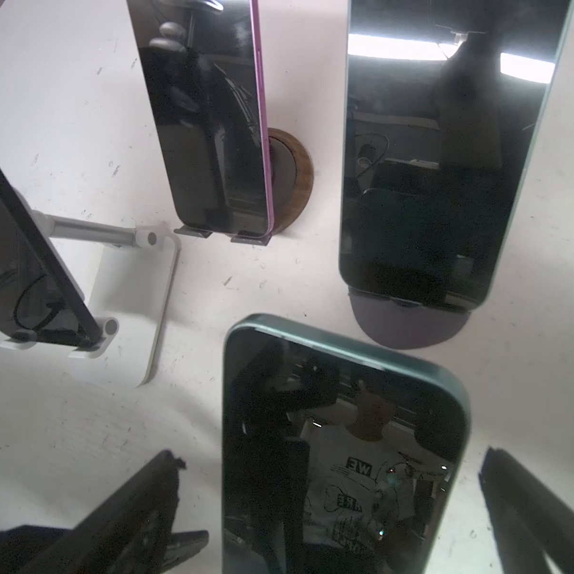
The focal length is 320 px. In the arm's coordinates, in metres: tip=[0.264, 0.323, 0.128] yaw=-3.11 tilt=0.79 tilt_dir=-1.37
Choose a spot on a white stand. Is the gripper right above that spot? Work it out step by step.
White stand: pixel (129, 293)
Spot straight below the gripper: (334, 467)
Error right in the image ≈ -0.181 m
Error up in the image ≈ 0.088 m
Image right, in the arm's axes = (cos(yaw), sin(yaw)) = (cos(-3.11), sin(-3.11)) = (-1.000, -0.032)
Image up, in the arm's axes = (-sin(yaw), cos(yaw)) = (0.032, -1.000)
Move = error right × image right + error up × image up = -0.181 × (-1.000, -0.032) + 0.088 × (0.032, -1.000) = (0.184, -0.082) m
Goal = tip + move = (0.264, 0.323) + (0.184, -0.082) = (0.448, 0.241) m
Distance to move = √(0.184² + (-0.082)²) = 0.201 m
Lined up (within 0.02 m)? 0.201 ≥ 0.02, so no
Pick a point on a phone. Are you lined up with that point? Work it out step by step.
Phone: pixel (196, 38)
Spot straight below the gripper: (334, 467)
Error right in the image ≈ -0.073 m
Error up in the image ≈ 0.182 m
Image right, in the arm's axes = (cos(yaw), sin(yaw)) = (cos(-3.11), sin(-3.11)) = (-1.000, -0.032)
Image up, in the arm's axes = (-sin(yaw), cos(yaw)) = (0.032, -1.000)
Move = error right × image right + error up × image up = -0.073 × (-1.000, -0.032) + 0.182 × (0.032, -1.000) = (0.079, -0.180) m
Goal = tip + move = (0.264, 0.323) + (0.079, -0.180) = (0.343, 0.143) m
Distance to move = √(0.079² + (-0.180)²) = 0.197 m
Lined up (within 0.02 m)? 0.197 ≥ 0.02, so no
